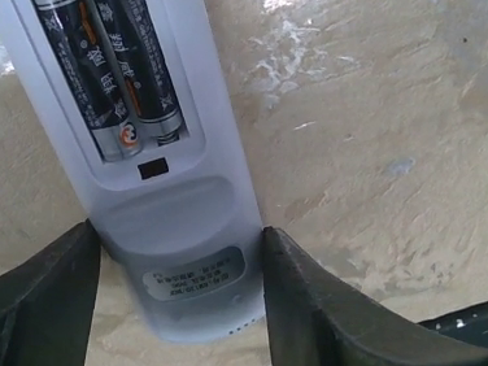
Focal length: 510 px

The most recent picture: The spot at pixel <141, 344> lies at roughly 17.8 cm from the camera.
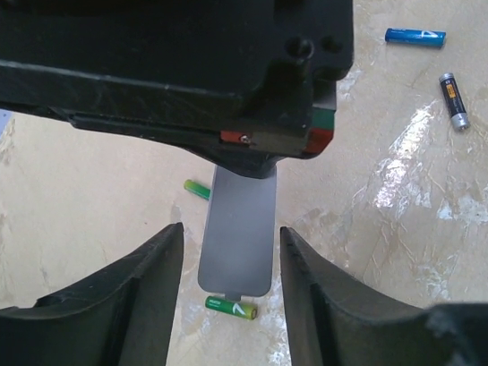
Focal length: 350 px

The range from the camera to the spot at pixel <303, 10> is 6.0 cm.
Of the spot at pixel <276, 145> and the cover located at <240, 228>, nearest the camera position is the spot at pixel <276, 145>.
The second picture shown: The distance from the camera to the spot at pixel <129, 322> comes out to 8.3 cm.
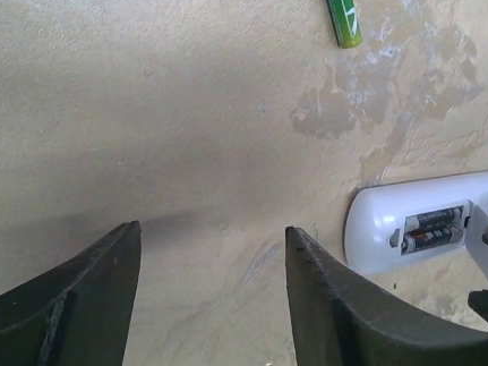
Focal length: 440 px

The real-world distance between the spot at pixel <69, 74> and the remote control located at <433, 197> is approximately 18.8 cm.
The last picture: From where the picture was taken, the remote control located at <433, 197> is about 23.6 cm away.
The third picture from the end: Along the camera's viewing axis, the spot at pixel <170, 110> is 11.2 cm out.
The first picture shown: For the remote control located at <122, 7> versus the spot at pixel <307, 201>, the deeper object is the spot at pixel <307, 201>.
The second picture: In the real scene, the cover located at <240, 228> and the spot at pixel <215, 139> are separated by 7.7 cm, point to point.
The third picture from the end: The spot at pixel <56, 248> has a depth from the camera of 11.7 cm.
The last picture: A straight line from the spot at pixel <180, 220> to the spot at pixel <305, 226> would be 6.7 cm long.
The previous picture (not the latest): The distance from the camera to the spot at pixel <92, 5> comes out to 4.7 cm.
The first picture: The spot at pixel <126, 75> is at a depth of 10.7 cm.
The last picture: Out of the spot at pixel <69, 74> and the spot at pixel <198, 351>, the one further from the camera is the spot at pixel <198, 351>.
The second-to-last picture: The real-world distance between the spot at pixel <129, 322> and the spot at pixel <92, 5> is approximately 6.8 cm.
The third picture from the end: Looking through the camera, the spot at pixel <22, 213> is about 14.2 cm away.
